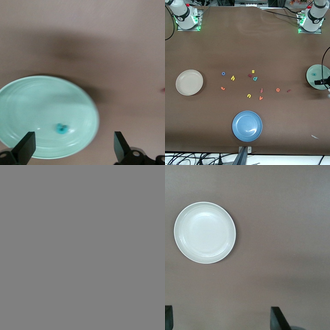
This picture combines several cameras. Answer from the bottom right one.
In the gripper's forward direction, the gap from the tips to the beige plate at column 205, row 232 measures 39.7 centimetres.
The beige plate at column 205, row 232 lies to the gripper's left.
